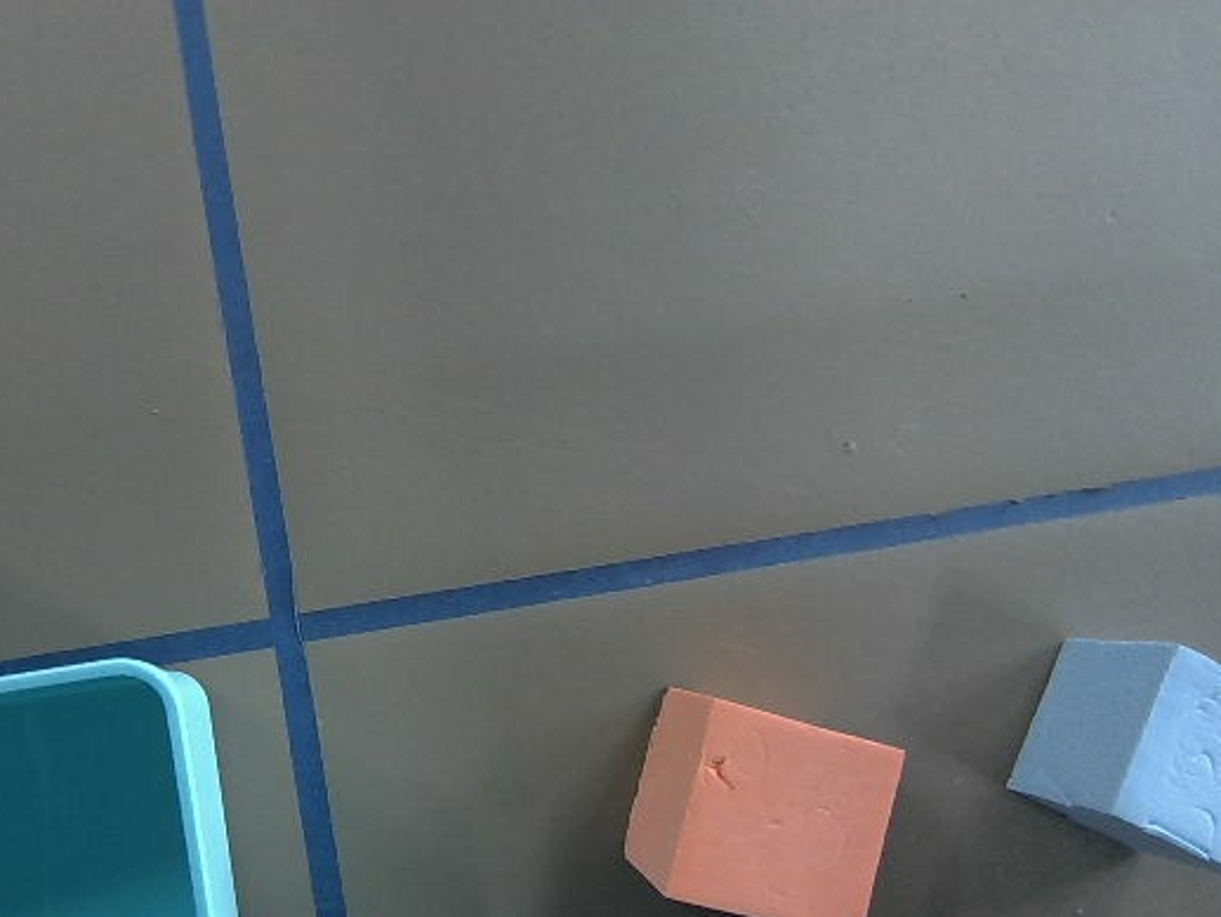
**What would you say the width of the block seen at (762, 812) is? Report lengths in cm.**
7.8 cm

